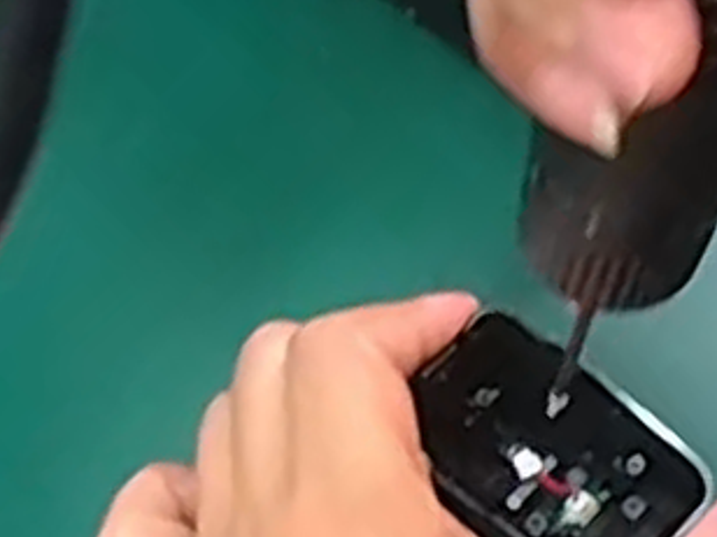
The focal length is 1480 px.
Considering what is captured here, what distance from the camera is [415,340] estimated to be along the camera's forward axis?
33.0cm

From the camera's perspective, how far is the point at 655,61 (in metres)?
0.184

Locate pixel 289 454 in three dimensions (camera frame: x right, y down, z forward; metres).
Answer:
(-0.014, 0.039, 0.310)

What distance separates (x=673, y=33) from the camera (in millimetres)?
183

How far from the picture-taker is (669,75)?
185mm

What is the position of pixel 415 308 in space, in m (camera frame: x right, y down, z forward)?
(0.013, 0.009, 0.333)

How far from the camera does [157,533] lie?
34.4 cm

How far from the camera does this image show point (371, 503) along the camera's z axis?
0.962 ft

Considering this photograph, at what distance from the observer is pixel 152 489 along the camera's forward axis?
353mm

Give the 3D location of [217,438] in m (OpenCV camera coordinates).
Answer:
(-0.032, 0.039, 0.343)

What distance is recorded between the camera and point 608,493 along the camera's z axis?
13.50 inches

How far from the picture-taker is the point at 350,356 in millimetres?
309
